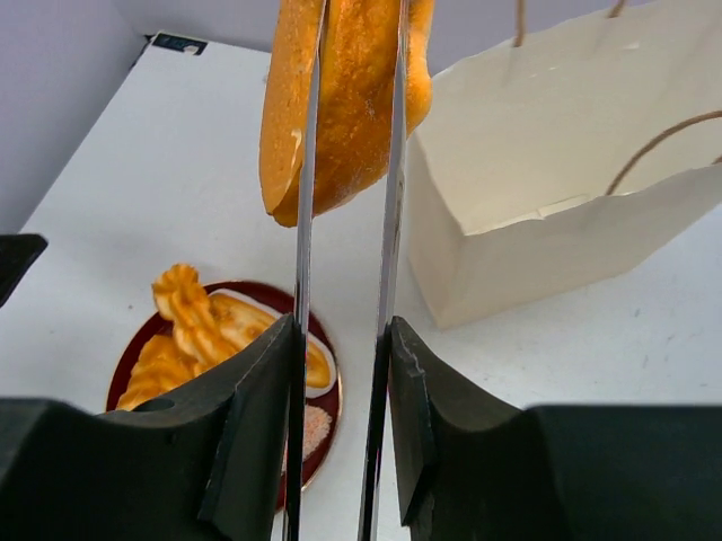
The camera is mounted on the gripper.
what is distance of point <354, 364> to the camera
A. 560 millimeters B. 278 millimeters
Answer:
A
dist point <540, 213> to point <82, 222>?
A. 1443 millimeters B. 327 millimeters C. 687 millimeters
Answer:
C
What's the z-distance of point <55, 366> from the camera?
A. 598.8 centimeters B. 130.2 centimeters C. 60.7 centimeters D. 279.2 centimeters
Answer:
C
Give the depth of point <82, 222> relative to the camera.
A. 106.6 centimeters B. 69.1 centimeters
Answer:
B
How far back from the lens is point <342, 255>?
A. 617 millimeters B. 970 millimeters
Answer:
A
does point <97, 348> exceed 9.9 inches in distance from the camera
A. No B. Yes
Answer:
B
